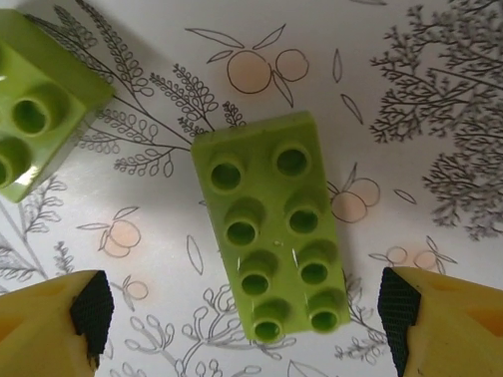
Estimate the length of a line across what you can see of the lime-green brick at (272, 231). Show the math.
Physical span ≈ 3.0 cm
Opposite edges: (219, 243), (332, 218)
Span in pixels = √((332 − 219)² + (243 − 218)²) = 116 px
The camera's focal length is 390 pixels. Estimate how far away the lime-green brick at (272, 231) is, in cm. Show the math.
Distance = focal length × physical span / span in pixels = 390 × 3.0 / 116 = 10.1 cm
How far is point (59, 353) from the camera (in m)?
0.070
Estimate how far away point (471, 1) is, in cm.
9.4
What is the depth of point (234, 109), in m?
0.103
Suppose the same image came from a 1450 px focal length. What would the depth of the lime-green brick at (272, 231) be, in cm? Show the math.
Distance = focal length × physical span / span in pixels = 1450 × 3.0 / 116 = 37.5 cm
